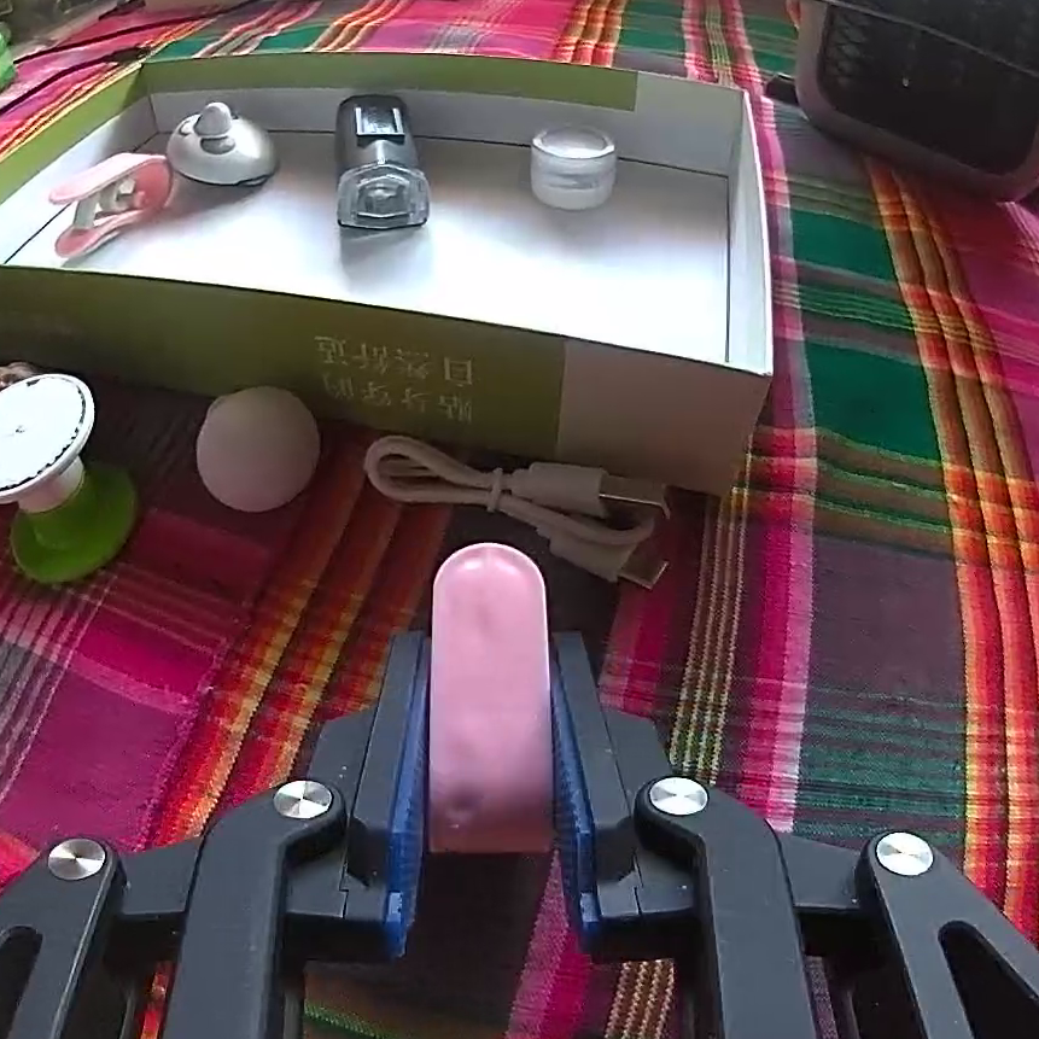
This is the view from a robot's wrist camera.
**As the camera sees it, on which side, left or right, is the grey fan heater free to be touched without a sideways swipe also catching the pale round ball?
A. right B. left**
A.

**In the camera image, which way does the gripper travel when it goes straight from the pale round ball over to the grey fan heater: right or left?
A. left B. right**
B.

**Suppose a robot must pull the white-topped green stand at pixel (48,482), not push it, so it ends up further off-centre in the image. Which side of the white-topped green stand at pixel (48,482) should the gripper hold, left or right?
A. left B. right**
A.

